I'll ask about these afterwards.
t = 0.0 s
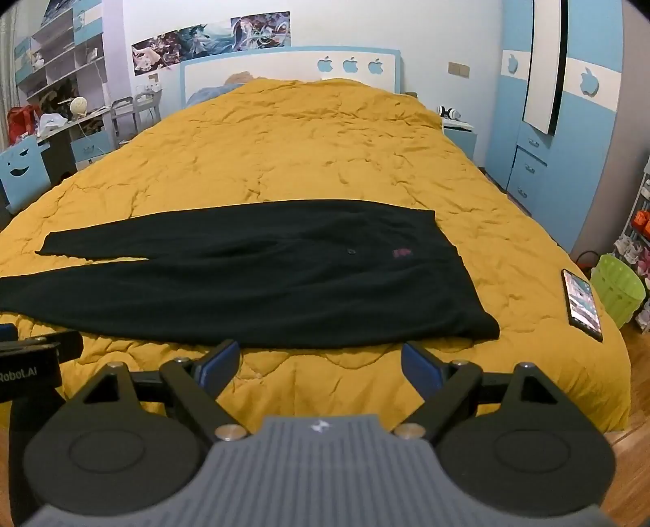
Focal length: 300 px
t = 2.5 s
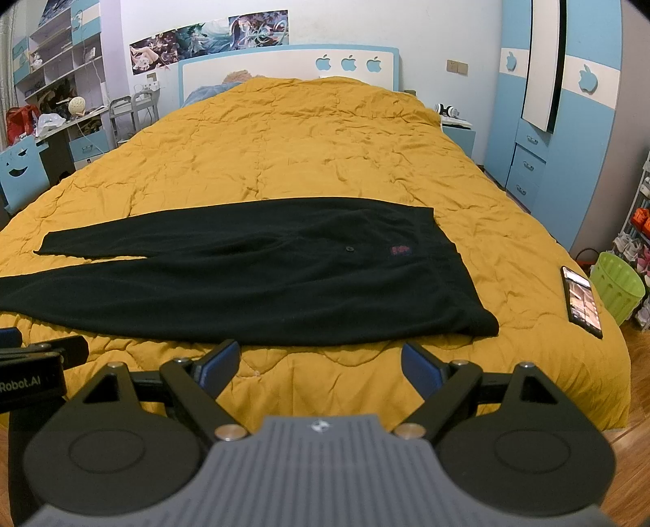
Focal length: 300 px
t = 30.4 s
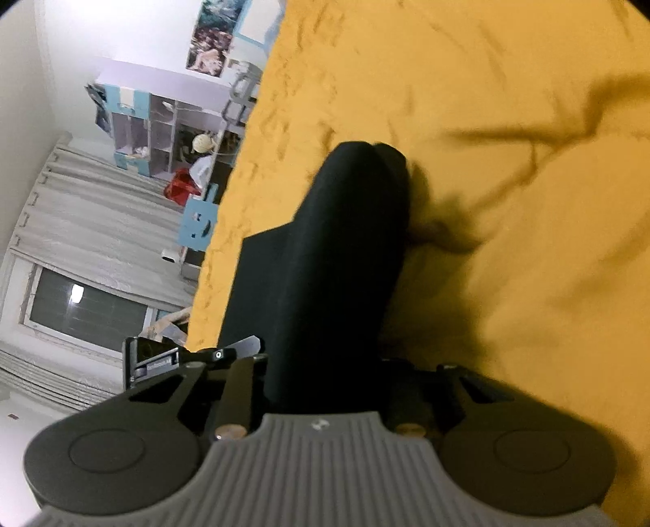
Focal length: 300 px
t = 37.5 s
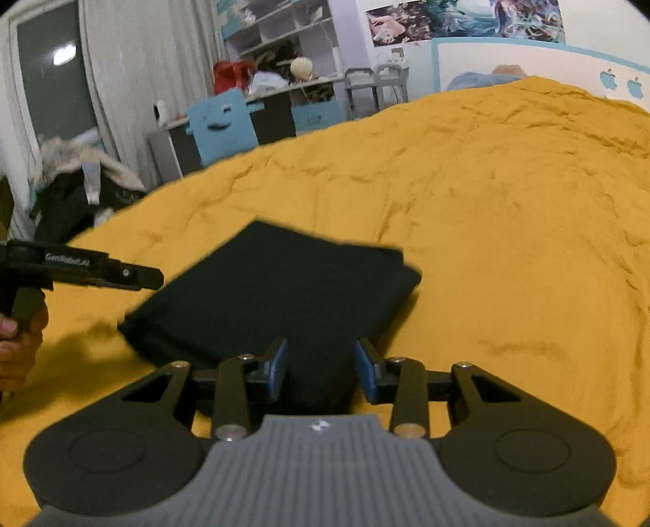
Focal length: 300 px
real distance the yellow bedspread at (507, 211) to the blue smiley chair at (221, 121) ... 163.4 cm
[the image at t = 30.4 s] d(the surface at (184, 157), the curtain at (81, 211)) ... 123.8 cm
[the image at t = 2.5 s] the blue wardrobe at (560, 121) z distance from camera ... 113.4 cm
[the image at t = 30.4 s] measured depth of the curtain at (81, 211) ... 229.1 cm
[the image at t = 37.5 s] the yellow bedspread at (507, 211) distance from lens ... 37.3 cm
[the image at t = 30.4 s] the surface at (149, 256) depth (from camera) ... 251.4 cm
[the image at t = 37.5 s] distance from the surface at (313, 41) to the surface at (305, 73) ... 48.5 cm
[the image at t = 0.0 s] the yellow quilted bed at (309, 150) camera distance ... 95.8 cm
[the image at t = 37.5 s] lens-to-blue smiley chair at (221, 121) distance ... 153.3 cm
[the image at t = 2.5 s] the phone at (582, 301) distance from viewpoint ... 44.2 cm
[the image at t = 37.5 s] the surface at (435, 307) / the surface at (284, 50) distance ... 265.3 cm
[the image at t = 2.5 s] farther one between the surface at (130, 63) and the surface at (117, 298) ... The surface at (130, 63)
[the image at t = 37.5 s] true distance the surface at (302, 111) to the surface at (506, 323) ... 195.2 cm
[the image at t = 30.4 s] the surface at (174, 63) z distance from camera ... 170.8 cm
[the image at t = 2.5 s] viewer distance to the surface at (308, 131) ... 114.2 cm
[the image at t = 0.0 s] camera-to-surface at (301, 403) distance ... 34.2 cm
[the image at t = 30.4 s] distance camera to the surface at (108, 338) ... 234.7 cm
